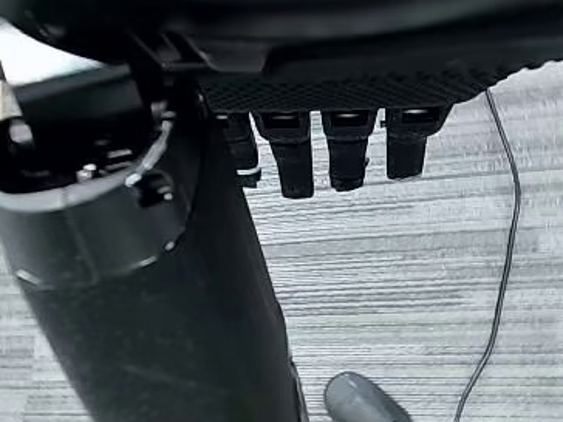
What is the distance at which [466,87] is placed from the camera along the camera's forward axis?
0.076m

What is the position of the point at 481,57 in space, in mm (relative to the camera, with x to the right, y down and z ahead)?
(28, -22, 66)

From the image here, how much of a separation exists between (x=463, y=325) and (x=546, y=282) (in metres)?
0.123

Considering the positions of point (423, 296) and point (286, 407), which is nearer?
point (286, 407)

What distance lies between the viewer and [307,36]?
5.4cm

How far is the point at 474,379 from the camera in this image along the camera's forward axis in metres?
0.589

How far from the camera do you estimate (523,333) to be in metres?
0.594

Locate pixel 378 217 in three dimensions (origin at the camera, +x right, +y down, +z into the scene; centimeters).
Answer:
(14.3, 0.9, 68.0)

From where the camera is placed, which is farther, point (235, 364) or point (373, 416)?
point (373, 416)

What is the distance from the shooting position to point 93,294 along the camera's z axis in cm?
6.5

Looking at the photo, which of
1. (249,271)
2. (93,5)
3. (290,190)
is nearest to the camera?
(93,5)

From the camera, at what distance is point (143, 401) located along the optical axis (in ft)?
0.260

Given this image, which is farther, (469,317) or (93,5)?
(469,317)

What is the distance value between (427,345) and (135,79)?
633 mm

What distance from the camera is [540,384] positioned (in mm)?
576

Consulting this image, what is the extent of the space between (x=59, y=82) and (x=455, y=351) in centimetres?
64.1

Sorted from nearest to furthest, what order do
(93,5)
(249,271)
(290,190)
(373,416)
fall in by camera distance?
(93,5) → (249,271) → (290,190) → (373,416)

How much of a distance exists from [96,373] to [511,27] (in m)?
0.079

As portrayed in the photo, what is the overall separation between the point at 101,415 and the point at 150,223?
0.044 metres

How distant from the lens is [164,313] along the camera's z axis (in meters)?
0.071

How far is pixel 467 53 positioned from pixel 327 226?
633 millimetres

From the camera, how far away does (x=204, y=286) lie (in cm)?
7.1

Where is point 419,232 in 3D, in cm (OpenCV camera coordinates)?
(19.8, 3.1, 66.0)
